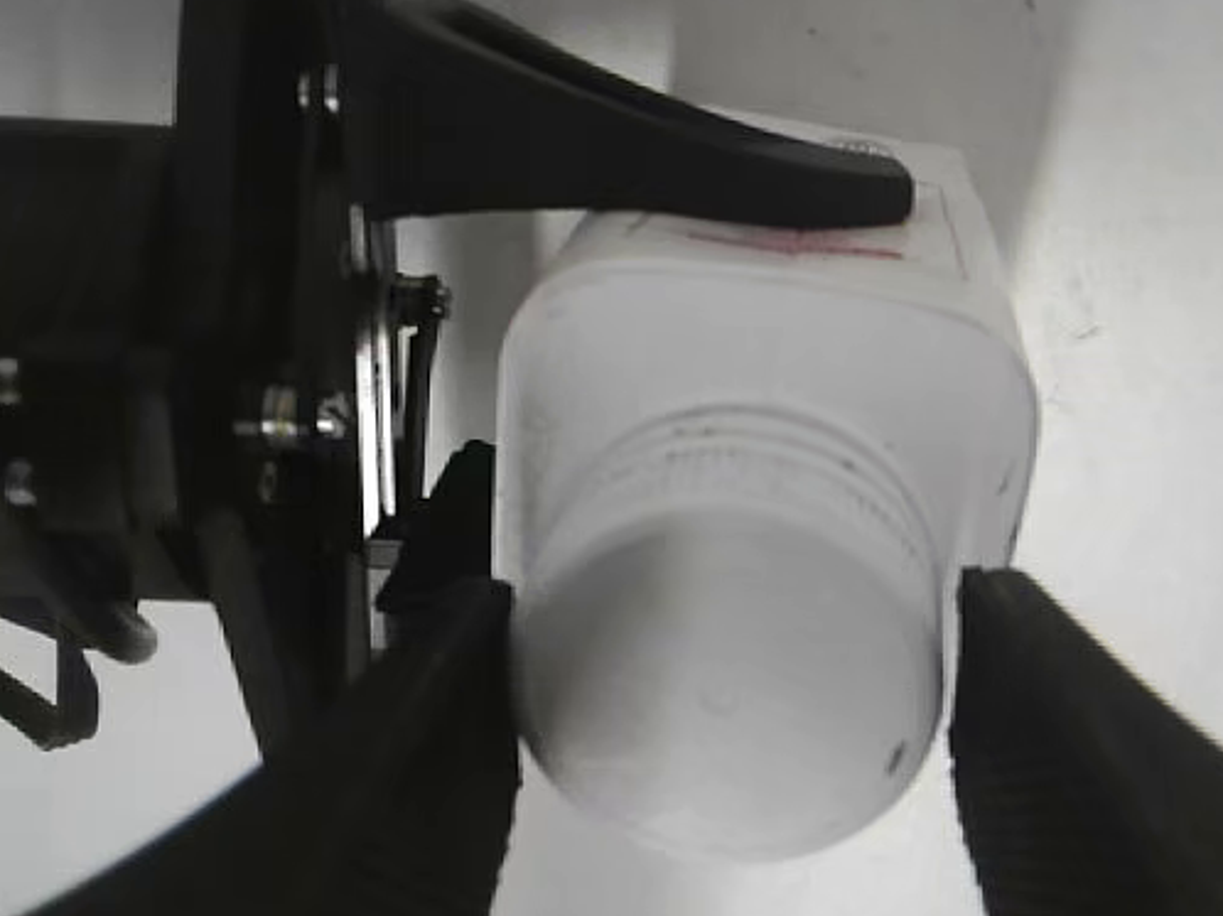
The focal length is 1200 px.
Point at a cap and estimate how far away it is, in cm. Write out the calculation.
Position in the image: (725, 691)
Edges: (516, 681), (939, 681)
Size in pixels = 939 - 516 = 423 px
Physical size ~ 3.8 cm
Distance = focal length * physical size / size in pixels = 1200 * 3.8 / 423 = 10.8 cm
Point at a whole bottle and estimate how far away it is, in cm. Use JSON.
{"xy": [769, 460], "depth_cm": 10.9}
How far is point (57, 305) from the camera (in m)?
0.13
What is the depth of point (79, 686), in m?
0.21
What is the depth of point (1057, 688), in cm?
9.3
